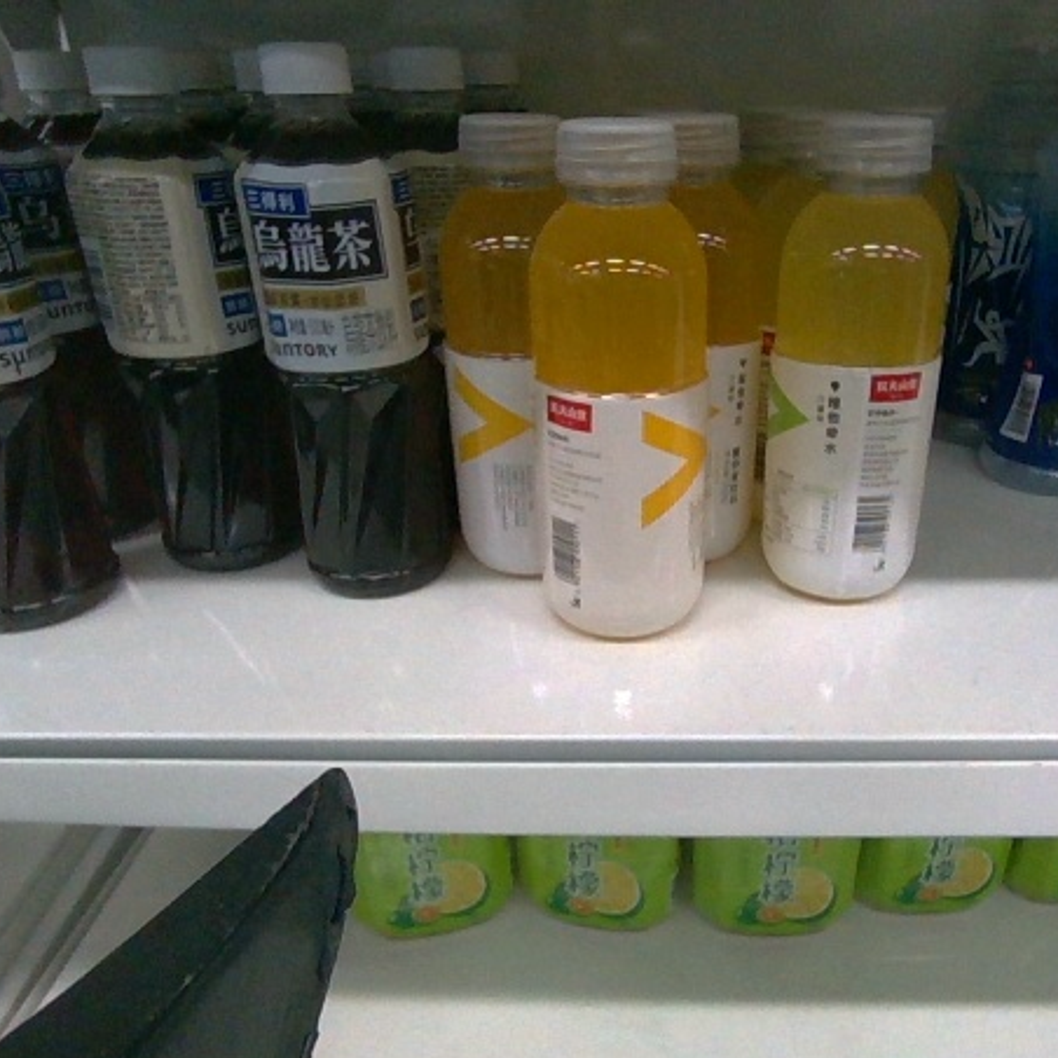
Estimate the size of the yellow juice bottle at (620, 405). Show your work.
True size: about 18.2 cm
Opposite edges: (615, 120), (625, 635)
Size in the image = sqrt((625 - 615)^2 + (635 - 120)^2) = 515 px
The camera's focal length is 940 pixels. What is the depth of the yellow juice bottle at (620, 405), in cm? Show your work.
Distance from the camera = focal length * true size / size in the image = 940 * 18.2 / 515 = 33.2 cm
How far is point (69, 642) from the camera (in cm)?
37.4
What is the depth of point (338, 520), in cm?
38.4
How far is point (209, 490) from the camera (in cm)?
40.1
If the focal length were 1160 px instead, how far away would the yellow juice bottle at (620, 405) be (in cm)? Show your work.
Distance from the camera = focal length * true size / size in the image = 1160 * 18.2 / 515 = 41.0 cm
